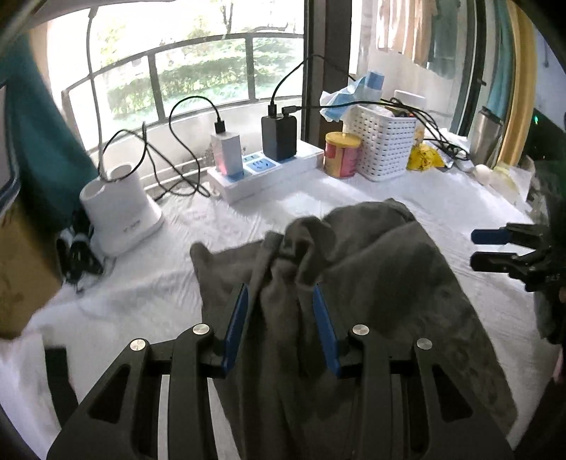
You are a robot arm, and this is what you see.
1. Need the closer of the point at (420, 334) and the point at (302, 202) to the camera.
That would be the point at (420, 334).
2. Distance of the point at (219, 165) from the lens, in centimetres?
It's 29.1 cm away.
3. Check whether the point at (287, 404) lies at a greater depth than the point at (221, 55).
No.
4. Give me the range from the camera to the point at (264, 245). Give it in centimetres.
Its depth is about 20.3 cm.
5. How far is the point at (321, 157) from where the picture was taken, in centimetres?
35.0 cm.
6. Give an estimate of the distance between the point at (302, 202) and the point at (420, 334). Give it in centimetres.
21.5 cm or so.
